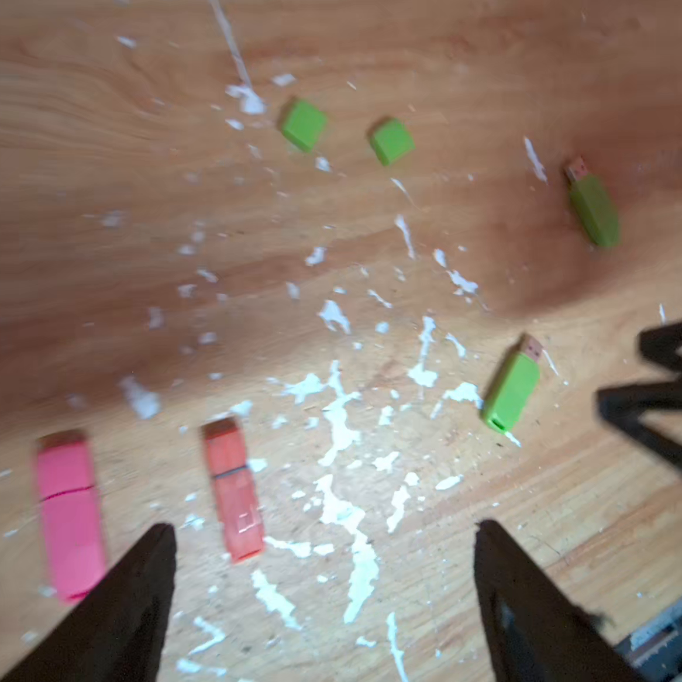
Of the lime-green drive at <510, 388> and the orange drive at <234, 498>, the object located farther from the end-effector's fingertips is the lime-green drive.
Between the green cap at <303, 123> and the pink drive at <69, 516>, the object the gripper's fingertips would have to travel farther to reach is the green cap.
